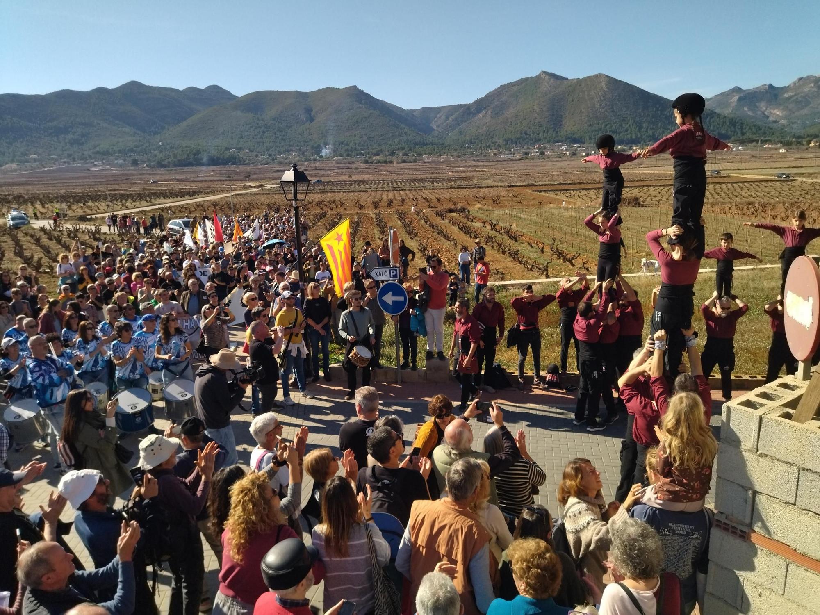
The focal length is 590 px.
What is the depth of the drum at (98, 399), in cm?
760.5
